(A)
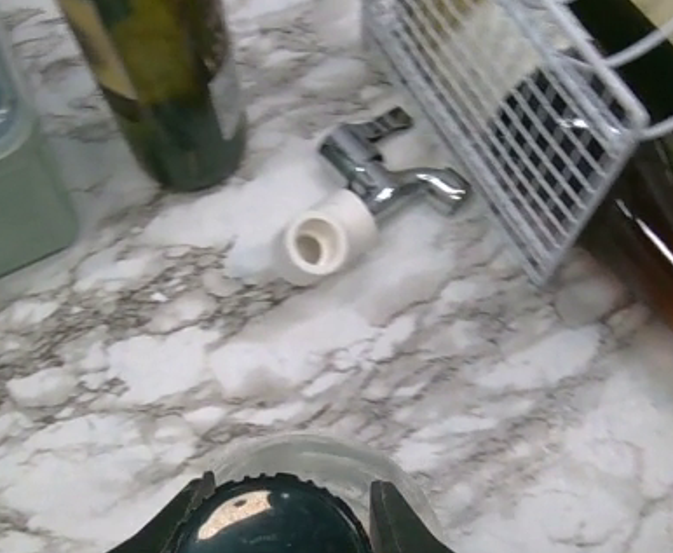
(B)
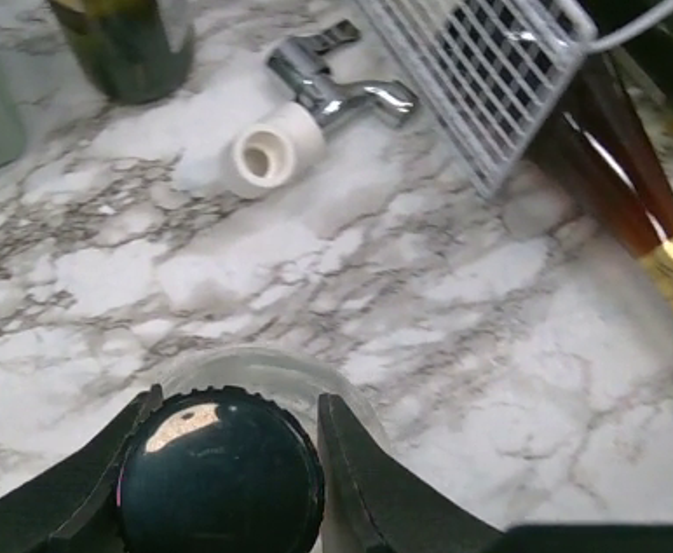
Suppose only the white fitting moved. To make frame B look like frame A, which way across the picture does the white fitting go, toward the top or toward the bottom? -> Toward the bottom
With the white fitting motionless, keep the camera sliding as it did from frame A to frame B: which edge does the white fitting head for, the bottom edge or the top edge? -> The top edge
